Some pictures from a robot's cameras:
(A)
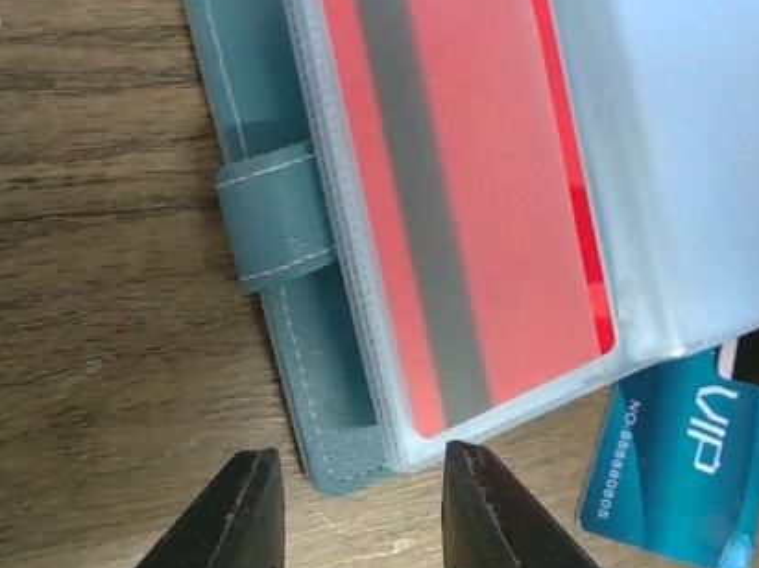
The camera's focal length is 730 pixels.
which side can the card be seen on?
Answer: right
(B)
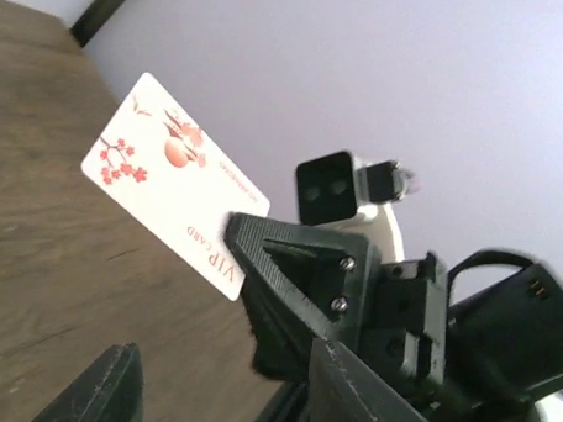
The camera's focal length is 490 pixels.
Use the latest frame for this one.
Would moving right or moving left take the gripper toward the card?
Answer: left
